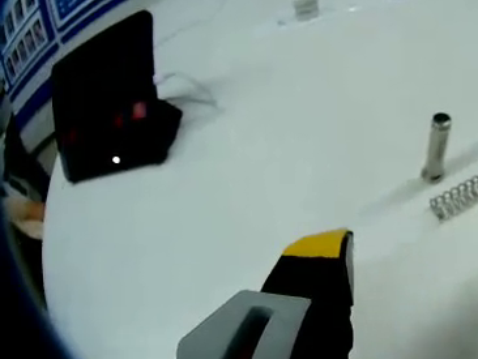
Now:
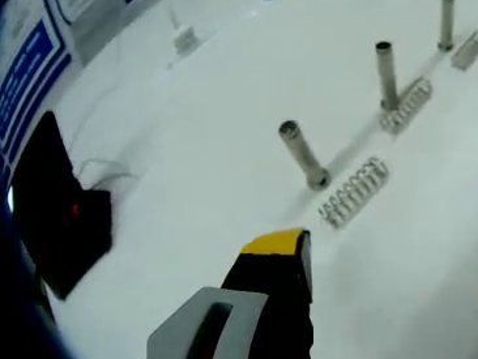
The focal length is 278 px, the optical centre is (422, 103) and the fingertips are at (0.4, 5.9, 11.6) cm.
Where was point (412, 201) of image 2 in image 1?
out of view
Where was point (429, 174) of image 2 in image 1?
out of view
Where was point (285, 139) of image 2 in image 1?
[435, 127]
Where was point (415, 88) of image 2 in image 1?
out of view
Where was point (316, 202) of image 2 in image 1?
[428, 193]
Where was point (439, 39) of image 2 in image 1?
out of view
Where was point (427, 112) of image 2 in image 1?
out of view
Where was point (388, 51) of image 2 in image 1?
out of view
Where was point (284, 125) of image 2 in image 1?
[437, 116]
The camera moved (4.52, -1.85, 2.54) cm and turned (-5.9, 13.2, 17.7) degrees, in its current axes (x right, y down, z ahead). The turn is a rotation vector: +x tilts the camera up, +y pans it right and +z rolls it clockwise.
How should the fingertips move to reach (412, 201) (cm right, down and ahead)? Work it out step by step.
Same point in image 1: out of view, so can't triangulate
Estimated depth ≈ 16.6 cm
Right of the camera ≈ -0.6 cm
Down from the camera ≈ 6.1 cm
From the fingertips = (right, down, depth) - fingertips = (-0.6, 6.1, 16.6) - (0.4, 5.9, 11.6) = (-1.0, 0.2, 5.0) cm
Is that point where the fingertips would close? no
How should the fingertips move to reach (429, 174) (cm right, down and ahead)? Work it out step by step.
Same point in image 1: out of view, so can't triangulate
Estimated depth ≈ 17.9 cm
Right of the camera = (x - centre x) * depth / focal length = (429 - 422) * 17.9 / 278 = 0.5 cm
Down from the camera = (y - centre y) * depth / focal length = (174 - 103) * 17.9 / 278 = 4.6 cm
From the fingertips = (right, down, depth) - fingertips = (0.5, 4.6, 17.9) - (0.4, 5.9, 11.6) = (0.1, -1.3, 6.3) cm
Is that point where the fingertips would close? no
